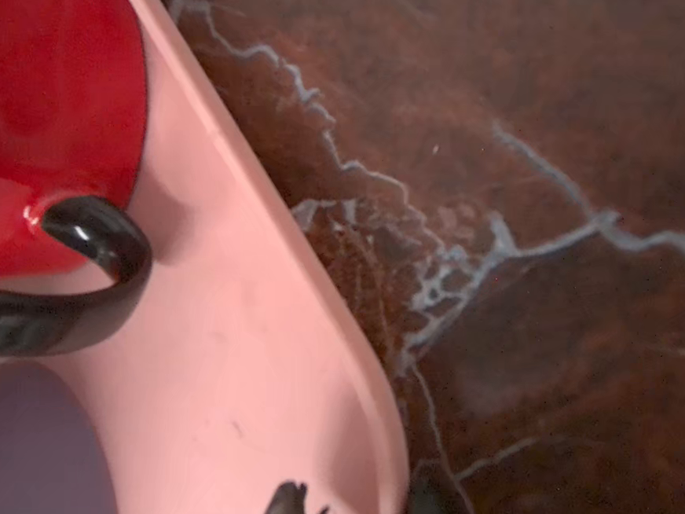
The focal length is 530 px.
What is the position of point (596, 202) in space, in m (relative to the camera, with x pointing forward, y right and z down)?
(0.081, 0.039, -0.008)

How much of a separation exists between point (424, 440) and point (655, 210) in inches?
2.10

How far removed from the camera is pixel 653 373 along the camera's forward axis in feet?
0.260

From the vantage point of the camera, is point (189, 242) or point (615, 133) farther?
point (189, 242)

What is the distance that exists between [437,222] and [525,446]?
1.46 inches

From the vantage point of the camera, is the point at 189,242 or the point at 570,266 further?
the point at 189,242

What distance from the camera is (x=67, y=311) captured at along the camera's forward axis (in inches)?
3.81

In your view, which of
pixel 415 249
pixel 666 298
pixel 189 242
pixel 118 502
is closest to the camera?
pixel 666 298

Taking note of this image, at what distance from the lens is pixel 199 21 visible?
0.123 meters

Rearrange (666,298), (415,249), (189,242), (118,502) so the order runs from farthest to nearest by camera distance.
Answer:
(118,502) > (189,242) > (415,249) > (666,298)

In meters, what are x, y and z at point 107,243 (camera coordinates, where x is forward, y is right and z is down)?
(0.112, -0.049, -0.003)

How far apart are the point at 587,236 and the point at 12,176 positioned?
109 mm

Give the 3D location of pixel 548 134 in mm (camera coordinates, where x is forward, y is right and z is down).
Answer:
(84, 33, -19)

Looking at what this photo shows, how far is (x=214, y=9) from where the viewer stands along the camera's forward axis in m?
0.120

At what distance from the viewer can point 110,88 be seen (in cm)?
11.8

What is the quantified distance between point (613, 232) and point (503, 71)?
3.0 centimetres

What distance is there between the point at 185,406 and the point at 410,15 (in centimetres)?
9.4

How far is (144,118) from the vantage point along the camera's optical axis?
0.126m

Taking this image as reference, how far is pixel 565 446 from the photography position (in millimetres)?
87

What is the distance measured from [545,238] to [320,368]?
48mm

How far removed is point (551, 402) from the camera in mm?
87

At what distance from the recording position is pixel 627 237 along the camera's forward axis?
7.9 centimetres

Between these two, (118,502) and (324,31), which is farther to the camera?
(118,502)
